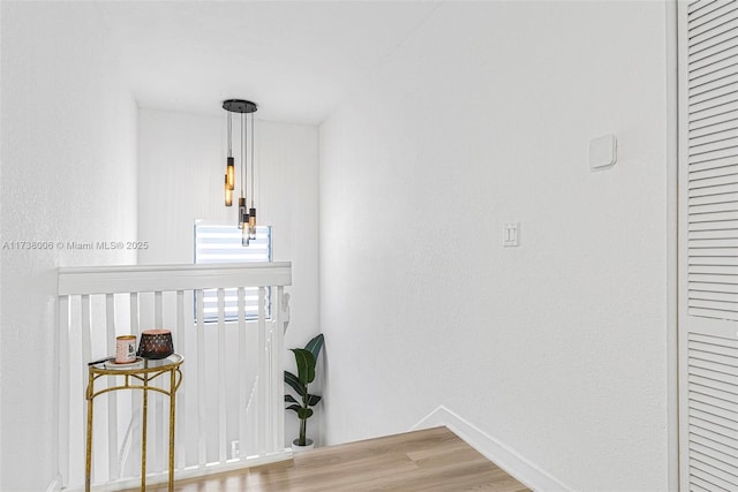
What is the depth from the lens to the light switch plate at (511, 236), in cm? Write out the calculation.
Opposite edges: (511, 222), (511, 247)
Actual size across the line of sight ≈ 11.1 cm
Size in pixels = 247 - 222 = 25 px
Focal length ≈ 470 px
Distance = focal length * actual size / size in pixels = 470 * 11.1 / 25 = 208.7 cm
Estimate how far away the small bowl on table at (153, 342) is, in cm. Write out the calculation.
Opposite edges: (136, 351), (174, 351)
Actual size across the line of sight ≈ 14.4 cm
Size in pixels = 174 - 136 = 38 px
Distance = focal length * actual size / size in pixels = 470 * 14.4 / 38 = 178.1 cm
